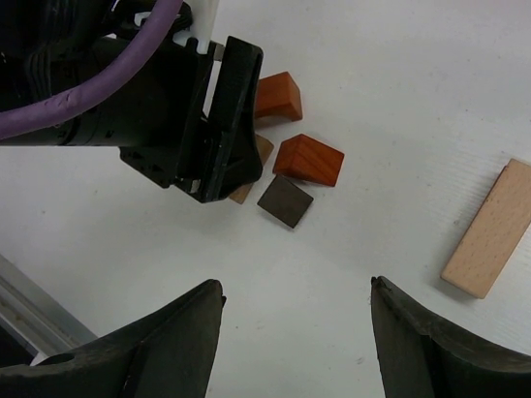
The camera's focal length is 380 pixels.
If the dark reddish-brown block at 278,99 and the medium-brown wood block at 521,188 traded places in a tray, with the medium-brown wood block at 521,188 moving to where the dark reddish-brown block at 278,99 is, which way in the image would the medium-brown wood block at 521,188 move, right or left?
left
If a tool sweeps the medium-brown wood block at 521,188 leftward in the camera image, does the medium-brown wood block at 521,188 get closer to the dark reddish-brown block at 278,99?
yes
